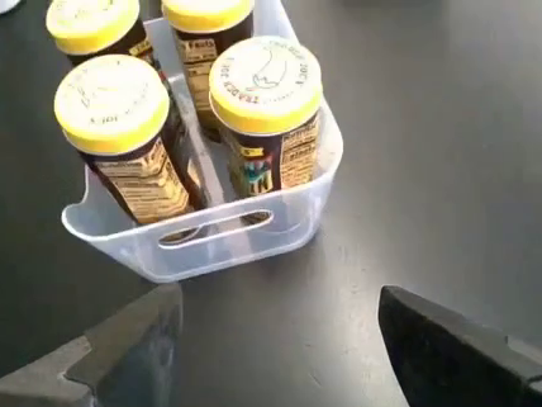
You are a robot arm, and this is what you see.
The z-distance from the camera to the lid at (110, 102) is 0.180 m.
The yellow-lidded jar at (212, 23) is located 0.161 m from the end effector's fingertips.
To face the lid at (110, 102) head-on, the hand should translate 0.070 m left and 0.046 m up.
